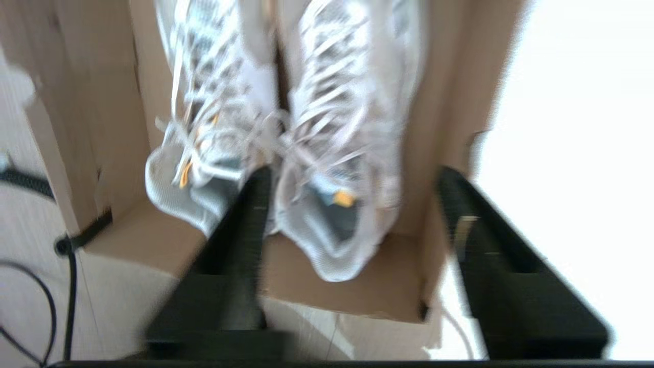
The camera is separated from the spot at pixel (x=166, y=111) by 0.35 meters.
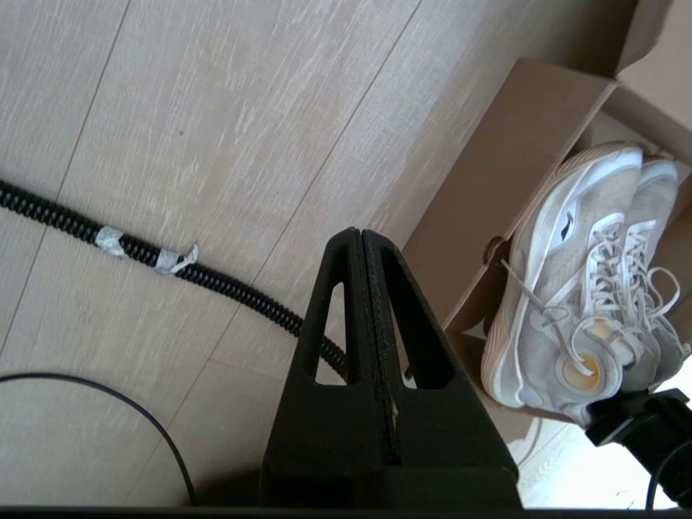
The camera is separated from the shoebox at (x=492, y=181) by 0.43 meters.
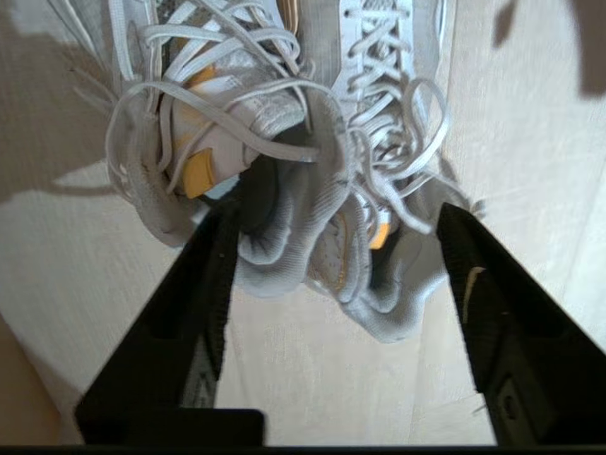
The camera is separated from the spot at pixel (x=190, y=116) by 0.17 meters.
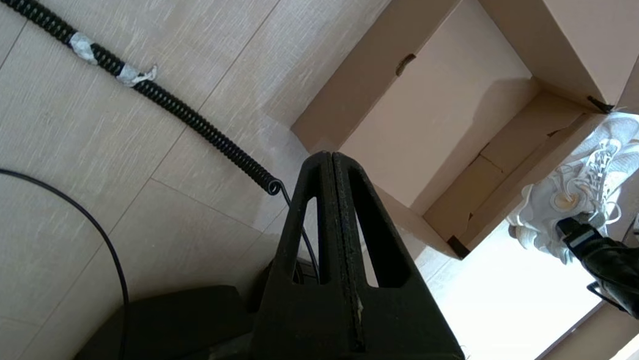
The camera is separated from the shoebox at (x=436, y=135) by 0.67 meters.
